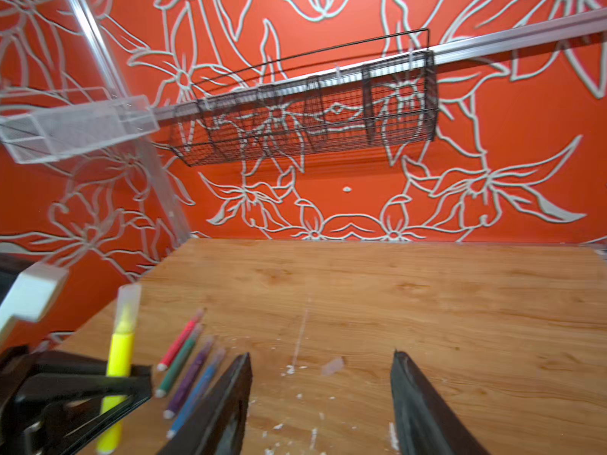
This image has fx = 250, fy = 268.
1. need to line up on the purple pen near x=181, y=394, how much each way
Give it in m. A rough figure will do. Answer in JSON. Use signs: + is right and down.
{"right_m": -0.22, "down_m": 0.33}
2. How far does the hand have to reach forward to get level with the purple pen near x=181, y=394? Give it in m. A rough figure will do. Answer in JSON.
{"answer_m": 0.19}
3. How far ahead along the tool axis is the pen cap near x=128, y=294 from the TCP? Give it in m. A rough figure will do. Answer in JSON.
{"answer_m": 0.10}
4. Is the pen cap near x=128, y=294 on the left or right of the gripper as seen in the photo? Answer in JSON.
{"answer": "left"}
